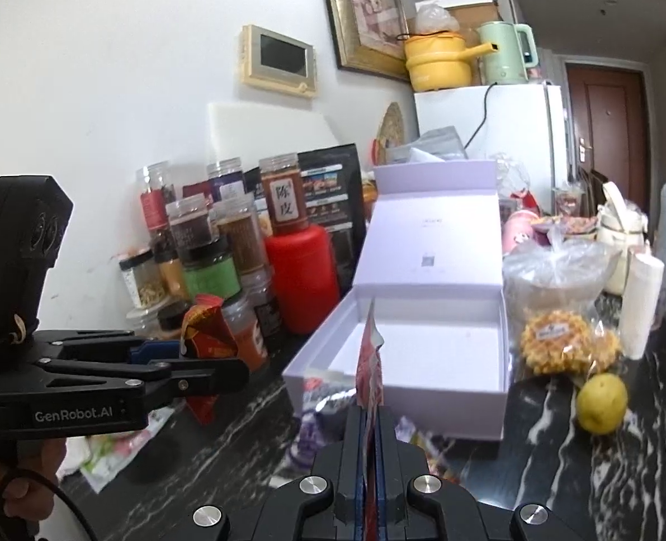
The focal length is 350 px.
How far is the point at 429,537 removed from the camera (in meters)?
0.056

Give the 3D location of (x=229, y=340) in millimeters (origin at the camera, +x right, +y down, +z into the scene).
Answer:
(-55, 35, 174)

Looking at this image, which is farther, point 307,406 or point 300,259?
point 300,259

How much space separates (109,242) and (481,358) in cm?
55.8

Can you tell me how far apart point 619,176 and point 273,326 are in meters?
3.935

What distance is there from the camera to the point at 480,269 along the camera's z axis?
0.455 m

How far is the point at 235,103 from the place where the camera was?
630mm

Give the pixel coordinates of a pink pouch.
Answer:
[371, 356]

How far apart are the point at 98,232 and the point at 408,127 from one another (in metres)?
1.111

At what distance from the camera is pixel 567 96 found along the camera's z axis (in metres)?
2.701

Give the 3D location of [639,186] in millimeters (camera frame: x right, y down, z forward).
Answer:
(3165, -1075, 2500)

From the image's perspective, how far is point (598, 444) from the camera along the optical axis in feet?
0.707

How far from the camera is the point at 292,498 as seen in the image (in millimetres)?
68

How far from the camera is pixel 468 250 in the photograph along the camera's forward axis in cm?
48.4

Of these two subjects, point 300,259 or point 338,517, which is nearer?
point 338,517

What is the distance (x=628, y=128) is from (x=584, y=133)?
53.1 cm

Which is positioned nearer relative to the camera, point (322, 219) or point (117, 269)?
point (117, 269)

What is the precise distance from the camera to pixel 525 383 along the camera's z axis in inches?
12.72
